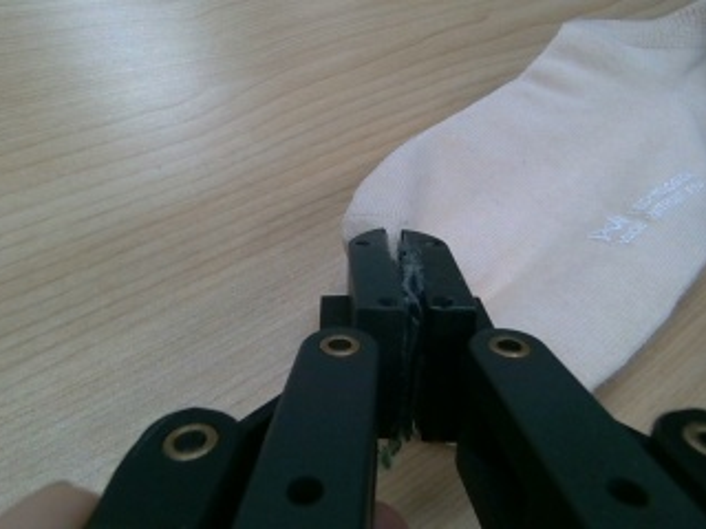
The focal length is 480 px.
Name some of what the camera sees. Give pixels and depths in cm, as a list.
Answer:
- sock (585, 177): 17.1 cm

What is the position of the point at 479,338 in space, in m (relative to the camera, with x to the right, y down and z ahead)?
(0.020, 0.012, 0.078)

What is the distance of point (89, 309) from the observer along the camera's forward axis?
0.421 ft

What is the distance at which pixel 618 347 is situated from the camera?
5.12 inches

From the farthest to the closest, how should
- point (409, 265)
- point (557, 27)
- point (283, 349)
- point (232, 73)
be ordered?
point (557, 27)
point (232, 73)
point (283, 349)
point (409, 265)

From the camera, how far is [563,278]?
14.5 cm

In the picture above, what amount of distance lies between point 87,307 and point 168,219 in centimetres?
3.6

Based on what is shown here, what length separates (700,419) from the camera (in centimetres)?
6.0

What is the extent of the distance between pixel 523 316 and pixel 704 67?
5.34 inches

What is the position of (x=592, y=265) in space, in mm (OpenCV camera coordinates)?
(75, 0, 150)

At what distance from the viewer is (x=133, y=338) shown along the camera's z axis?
0.414ft

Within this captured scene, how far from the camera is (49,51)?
182mm

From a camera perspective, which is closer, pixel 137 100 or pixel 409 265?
pixel 409 265

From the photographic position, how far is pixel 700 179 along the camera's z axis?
0.174 metres

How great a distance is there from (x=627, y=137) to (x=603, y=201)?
1.27 inches

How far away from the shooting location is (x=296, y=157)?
0.563ft

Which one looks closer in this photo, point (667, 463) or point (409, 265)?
point (667, 463)

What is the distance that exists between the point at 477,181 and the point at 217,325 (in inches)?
3.86
